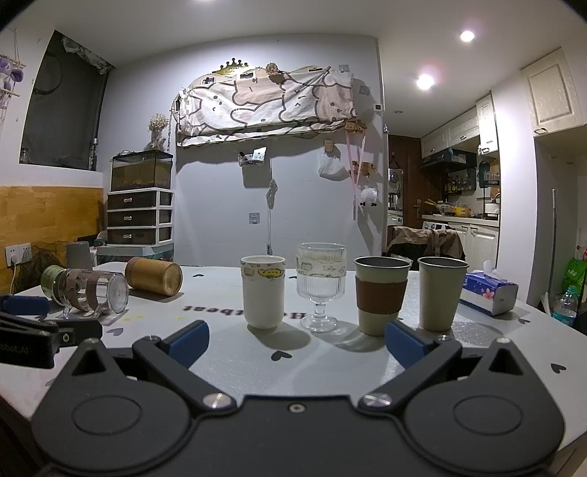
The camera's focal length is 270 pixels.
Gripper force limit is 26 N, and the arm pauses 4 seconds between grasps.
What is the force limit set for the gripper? 26 N
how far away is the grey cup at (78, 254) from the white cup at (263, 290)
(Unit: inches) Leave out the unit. 18
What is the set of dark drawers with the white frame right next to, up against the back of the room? The pale grey wall
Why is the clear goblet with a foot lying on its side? It isn't lying down; the clear footed goblet is standing upright.
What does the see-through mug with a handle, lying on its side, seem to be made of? Clear glass
